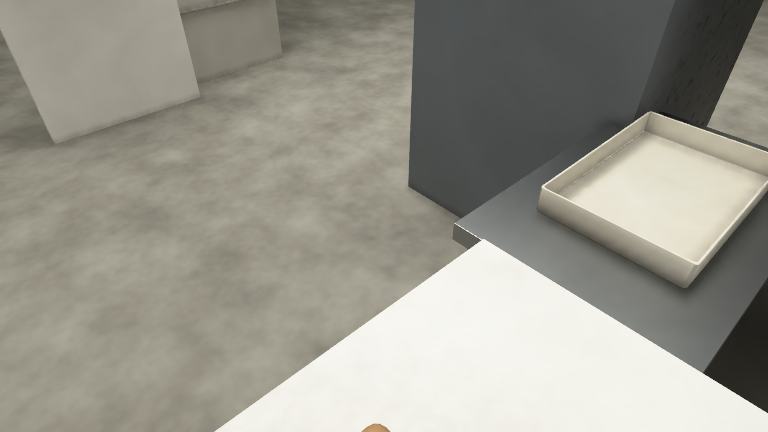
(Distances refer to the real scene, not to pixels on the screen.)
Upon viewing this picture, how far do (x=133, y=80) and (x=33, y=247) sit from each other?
3.870ft

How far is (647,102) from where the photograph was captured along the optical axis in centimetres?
147.3

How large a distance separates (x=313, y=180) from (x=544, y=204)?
1490mm

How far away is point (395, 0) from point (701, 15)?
3735mm

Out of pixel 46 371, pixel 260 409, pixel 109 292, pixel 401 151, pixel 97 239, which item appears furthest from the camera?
pixel 401 151

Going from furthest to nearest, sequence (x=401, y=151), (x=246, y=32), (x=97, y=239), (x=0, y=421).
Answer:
(x=246, y=32)
(x=401, y=151)
(x=97, y=239)
(x=0, y=421)

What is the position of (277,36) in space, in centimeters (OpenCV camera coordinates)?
(-75.7, -127.5, 357.8)

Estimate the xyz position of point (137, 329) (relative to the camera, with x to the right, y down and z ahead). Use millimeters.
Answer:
(-860, 396, 1758)

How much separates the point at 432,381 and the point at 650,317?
490 mm

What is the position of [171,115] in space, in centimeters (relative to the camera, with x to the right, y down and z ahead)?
(-126.1, -59.6, 298.8)

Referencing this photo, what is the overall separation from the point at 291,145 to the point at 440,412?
2.218 meters

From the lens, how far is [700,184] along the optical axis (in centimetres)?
126.8

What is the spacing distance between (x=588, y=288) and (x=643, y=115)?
67.9cm

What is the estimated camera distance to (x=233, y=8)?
3263mm

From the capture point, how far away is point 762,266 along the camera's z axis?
3.441 ft

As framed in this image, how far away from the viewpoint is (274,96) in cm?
318.5

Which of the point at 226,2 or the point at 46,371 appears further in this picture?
the point at 226,2

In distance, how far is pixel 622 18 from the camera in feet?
4.478

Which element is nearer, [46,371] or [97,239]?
[46,371]

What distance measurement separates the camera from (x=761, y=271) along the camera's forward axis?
1.038 metres

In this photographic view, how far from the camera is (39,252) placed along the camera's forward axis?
2.064 m

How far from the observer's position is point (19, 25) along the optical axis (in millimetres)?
2382

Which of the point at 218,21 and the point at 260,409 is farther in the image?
the point at 218,21
